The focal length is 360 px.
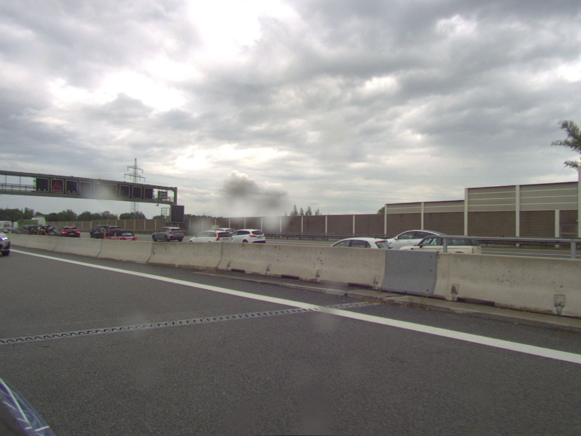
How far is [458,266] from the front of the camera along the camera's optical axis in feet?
20.7

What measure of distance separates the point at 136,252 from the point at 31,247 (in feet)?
44.7

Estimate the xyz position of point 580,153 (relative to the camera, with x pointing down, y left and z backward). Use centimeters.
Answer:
(-673, -3116, -3807)

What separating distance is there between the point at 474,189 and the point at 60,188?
172 ft

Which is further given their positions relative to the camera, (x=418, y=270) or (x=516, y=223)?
(x=516, y=223)

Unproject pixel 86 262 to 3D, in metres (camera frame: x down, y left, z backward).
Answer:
(1.64, 7.70, -13.91)

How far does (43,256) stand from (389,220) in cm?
2914

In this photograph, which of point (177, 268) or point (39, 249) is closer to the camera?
point (177, 268)

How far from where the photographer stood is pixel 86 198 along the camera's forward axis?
54.2 m

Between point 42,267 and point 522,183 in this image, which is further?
point 522,183

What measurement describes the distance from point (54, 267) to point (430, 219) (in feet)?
97.9

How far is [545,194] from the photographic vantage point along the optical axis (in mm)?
27251

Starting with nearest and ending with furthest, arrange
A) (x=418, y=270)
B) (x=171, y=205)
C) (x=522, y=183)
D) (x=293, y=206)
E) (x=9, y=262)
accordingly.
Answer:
(x=418, y=270)
(x=9, y=262)
(x=522, y=183)
(x=171, y=205)
(x=293, y=206)

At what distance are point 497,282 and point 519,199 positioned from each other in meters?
27.1

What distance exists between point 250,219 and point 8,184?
31.3 metres

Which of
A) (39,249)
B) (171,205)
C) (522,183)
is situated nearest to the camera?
(39,249)

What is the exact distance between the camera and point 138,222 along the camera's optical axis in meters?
77.3

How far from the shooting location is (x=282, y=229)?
4812 cm

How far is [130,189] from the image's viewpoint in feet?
193

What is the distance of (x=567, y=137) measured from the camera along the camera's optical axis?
39.7 m

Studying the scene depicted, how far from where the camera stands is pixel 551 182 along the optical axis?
27.0 metres

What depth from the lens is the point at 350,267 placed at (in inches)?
305

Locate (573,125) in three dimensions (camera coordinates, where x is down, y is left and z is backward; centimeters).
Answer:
(-987, -3123, -3908)
